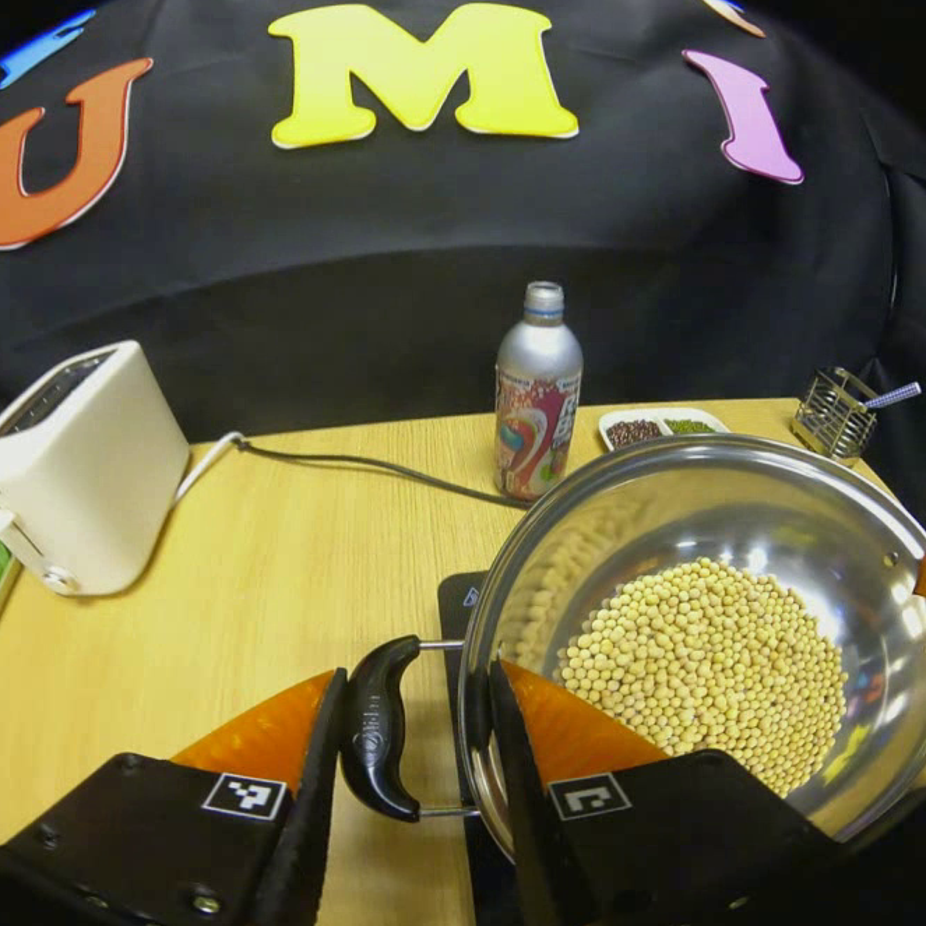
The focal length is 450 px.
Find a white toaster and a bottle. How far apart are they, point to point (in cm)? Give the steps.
White toaster: pixel (71, 467), depth ≈ 23.7 cm
Bottle: pixel (542, 352), depth ≈ 27.0 cm
Difference across the image ≈ 33.2 cm
Depth difference = 27.0 − 23.7 = 3.3 cm
Total distance = √(difference across the image² + depth difference²) = √(33.2² + 3.3²) = 33.4 cm
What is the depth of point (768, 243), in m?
0.40
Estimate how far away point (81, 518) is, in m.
0.25
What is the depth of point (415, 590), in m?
0.30
